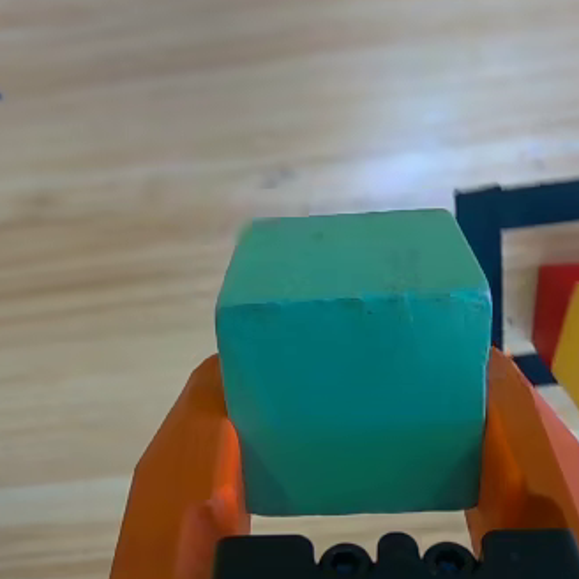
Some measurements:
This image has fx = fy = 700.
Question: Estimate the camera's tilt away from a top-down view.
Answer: 20°

